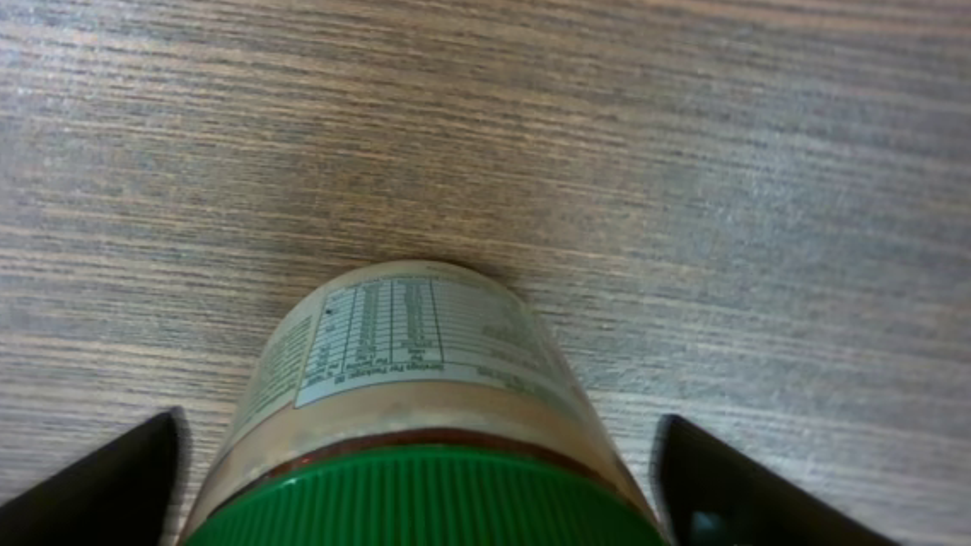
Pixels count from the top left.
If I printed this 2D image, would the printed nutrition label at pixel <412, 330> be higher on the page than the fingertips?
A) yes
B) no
A) yes
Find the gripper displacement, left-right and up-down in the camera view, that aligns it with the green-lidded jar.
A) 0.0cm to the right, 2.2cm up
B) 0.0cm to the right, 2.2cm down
A) 0.0cm to the right, 2.2cm up
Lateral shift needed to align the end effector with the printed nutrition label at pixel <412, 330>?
0.1cm to the left
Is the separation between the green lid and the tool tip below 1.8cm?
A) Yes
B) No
B) No
